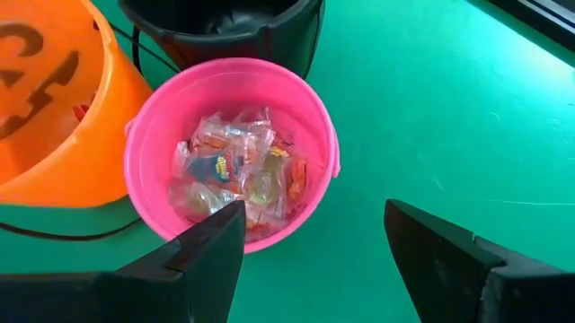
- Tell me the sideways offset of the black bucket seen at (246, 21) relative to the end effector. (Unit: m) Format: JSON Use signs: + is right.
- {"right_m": -0.068}
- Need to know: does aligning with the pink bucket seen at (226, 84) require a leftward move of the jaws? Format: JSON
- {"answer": true}
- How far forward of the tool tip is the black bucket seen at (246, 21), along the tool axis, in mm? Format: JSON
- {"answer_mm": 305}
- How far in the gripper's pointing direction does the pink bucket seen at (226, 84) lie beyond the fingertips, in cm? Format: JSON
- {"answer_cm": 14.9}
